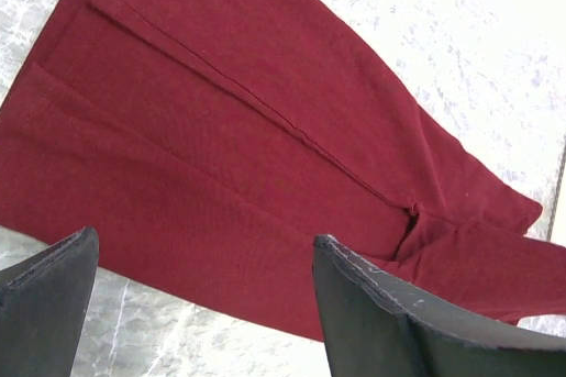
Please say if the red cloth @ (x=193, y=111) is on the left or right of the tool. Left
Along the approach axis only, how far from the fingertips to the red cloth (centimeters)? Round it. 15cm
